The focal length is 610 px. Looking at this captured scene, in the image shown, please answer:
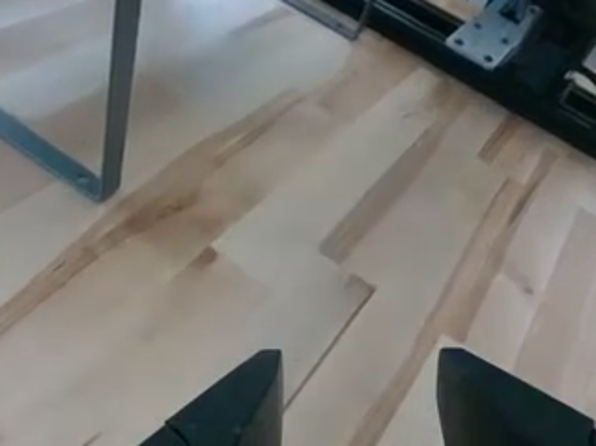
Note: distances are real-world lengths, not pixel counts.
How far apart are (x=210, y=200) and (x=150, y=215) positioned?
3.7 cm

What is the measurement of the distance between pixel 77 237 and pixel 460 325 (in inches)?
8.36

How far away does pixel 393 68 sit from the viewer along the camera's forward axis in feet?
1.732

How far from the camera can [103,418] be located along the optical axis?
0.247 metres

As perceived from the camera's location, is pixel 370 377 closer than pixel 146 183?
Yes

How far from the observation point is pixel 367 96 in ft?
1.591

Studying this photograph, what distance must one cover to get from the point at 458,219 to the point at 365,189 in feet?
0.219

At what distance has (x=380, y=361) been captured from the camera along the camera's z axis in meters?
0.306

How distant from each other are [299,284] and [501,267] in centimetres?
14.0

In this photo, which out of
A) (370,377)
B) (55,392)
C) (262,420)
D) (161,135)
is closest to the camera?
(262,420)

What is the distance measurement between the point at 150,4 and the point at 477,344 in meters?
0.359

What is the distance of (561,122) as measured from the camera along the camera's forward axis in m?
0.516

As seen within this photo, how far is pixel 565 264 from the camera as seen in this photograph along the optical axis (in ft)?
1.322

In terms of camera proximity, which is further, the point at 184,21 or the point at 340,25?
the point at 340,25

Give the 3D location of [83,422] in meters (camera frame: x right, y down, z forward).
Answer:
(-0.088, 0.082, 0.244)

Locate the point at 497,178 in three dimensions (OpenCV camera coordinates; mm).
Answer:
(150, -33, 454)

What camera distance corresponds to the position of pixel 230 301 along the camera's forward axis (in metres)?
0.308

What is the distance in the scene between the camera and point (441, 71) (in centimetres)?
54.6

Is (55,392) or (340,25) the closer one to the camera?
(55,392)

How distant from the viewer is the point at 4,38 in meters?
0.410

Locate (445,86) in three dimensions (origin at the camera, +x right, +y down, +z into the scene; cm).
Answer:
(12.8, -11.7, 52.9)

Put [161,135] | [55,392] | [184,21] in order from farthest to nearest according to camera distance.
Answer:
[184,21]
[161,135]
[55,392]

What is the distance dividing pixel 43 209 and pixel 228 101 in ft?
0.524
